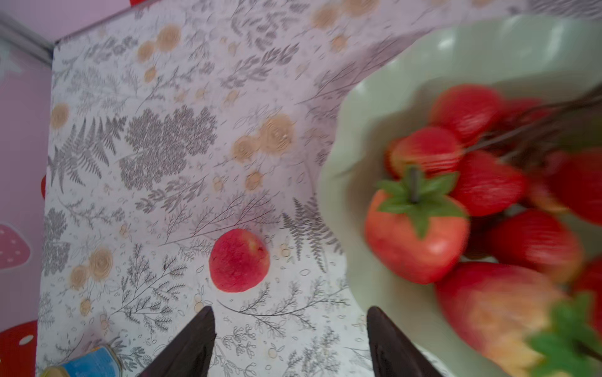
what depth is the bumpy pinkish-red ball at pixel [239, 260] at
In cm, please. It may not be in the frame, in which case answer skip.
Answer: 18.2 centimeters
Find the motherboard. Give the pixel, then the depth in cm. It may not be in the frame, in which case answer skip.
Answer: skip
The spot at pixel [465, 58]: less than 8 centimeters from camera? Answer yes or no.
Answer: no
